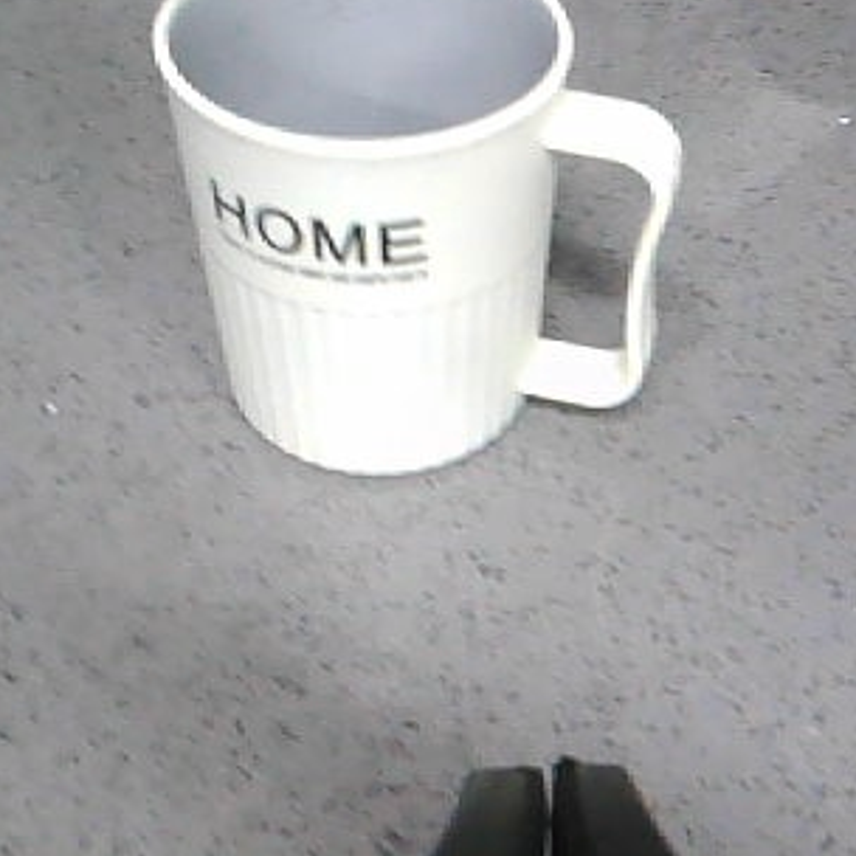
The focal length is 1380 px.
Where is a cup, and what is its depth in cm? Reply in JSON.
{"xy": [373, 108], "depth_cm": 34.0}
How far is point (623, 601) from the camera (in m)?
0.31
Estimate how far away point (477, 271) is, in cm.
29.4
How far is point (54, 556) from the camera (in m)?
0.32
